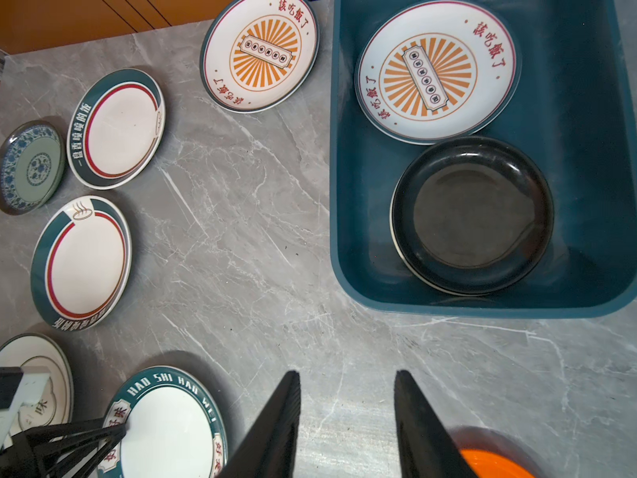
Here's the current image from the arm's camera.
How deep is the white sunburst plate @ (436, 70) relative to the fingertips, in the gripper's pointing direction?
11.4 inches

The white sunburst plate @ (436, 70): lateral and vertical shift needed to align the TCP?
4.2 inches to the right and 4.1 inches up

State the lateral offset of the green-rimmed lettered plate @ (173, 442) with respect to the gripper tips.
8.3 inches to the left

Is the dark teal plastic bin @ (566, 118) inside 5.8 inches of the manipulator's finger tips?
no

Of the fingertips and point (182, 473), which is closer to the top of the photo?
the fingertips

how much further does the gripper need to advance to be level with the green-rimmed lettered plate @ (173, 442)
5.0 inches

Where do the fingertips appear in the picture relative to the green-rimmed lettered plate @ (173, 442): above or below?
above

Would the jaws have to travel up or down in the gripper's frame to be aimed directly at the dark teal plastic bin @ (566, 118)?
up

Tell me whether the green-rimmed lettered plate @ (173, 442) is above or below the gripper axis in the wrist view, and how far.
11.1 inches down

